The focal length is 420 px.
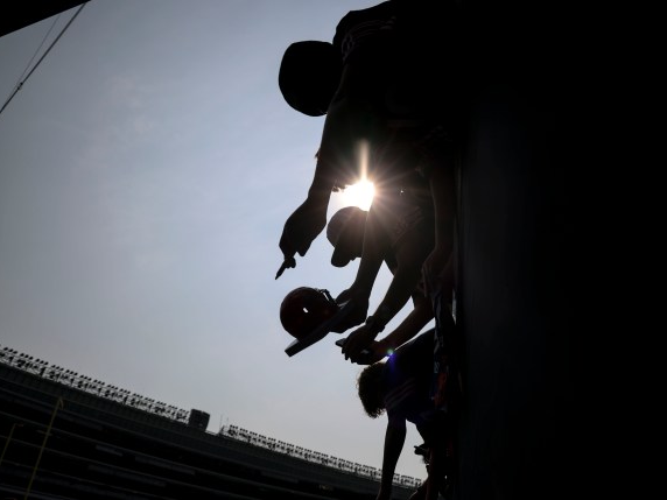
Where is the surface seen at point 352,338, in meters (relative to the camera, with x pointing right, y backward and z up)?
(0.10, -2.18, -0.46)

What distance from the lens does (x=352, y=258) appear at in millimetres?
3203

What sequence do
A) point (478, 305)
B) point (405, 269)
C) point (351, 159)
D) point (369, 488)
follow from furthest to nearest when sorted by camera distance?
point (369, 488) > point (405, 269) > point (351, 159) > point (478, 305)

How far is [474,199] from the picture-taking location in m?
0.88

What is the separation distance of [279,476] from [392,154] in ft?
137

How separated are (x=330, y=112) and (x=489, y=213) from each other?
0.93 meters

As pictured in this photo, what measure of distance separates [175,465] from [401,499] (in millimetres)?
22222

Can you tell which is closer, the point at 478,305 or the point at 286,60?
the point at 478,305

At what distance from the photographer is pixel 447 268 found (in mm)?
1592

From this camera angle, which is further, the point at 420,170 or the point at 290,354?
the point at 290,354

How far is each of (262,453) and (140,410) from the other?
11917mm

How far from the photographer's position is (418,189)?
6.86ft

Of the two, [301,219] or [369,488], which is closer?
[301,219]

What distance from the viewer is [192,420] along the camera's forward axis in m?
43.9

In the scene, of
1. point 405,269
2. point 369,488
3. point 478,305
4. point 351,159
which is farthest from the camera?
point 369,488

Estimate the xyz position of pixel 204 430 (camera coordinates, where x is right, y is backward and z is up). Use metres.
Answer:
(-11.86, -38.75, -16.64)

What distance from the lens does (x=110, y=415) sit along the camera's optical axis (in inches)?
1295

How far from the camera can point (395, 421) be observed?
2.75 m

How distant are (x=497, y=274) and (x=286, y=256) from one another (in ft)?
4.81

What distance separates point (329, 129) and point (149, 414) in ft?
136

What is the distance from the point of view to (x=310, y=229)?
6.18 ft

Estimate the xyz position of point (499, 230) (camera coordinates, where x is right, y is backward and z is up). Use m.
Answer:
(0.25, -0.63, 0.03)

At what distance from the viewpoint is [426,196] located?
2.14 metres
